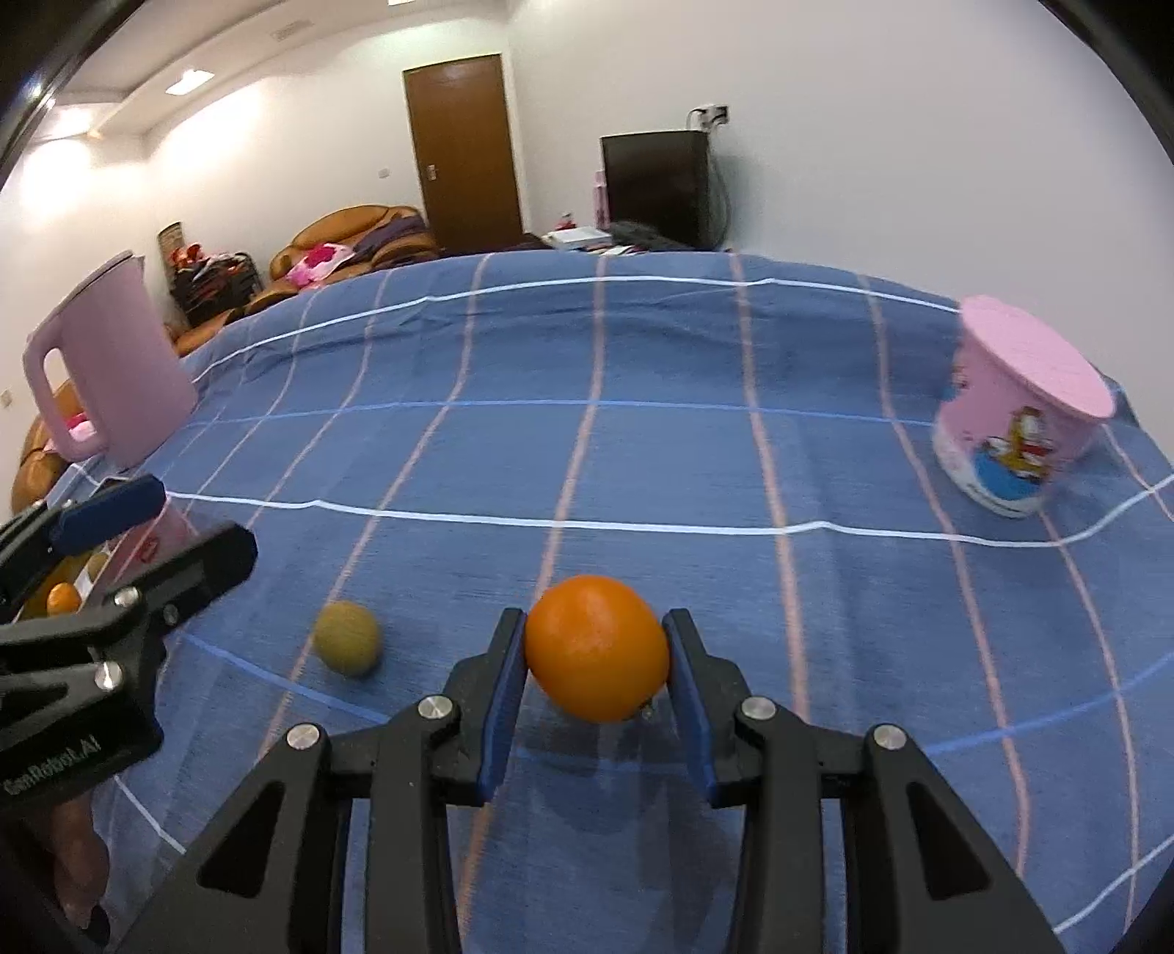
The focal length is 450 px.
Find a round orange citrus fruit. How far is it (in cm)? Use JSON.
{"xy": [596, 647], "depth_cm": 10.0}
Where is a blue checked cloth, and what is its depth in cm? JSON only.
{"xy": [401, 432], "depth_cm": 24.6}
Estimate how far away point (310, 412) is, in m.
0.280
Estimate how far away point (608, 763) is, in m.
0.114
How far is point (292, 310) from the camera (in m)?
0.325
